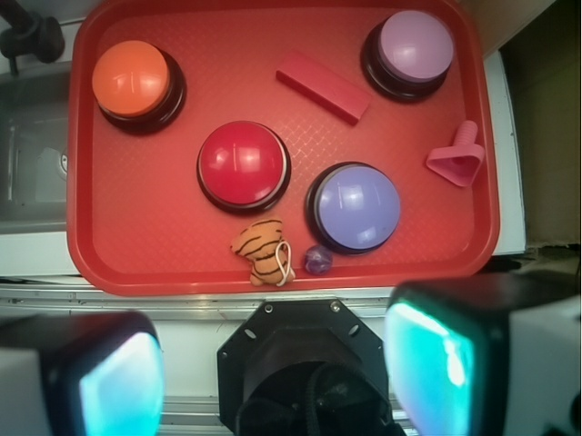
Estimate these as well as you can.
In camera coordinates, the surface at <431, 119> has a depth of twenty-nine centimetres.
The range from the camera to the surface at <144, 52> is twenty-six centimetres.
A straight line from the surface at <388, 255> to the surface at <393, 198> would be six centimetres long.
The surface at <388, 255> has a depth from the camera of twenty-eight centimetres.
The surface at <393, 198> has a depth from the camera of twenty-six centimetres.
From the viewpoint of this photo, the surface at <520, 117> is twenty-nine centimetres away.
From the viewpoint of this photo, the surface at <262, 105> is twenty-nine centimetres away.
